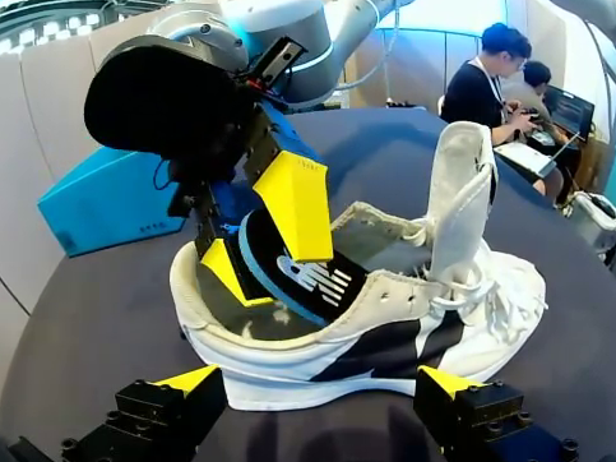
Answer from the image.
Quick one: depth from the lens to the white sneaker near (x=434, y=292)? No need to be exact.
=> 0.13 metres
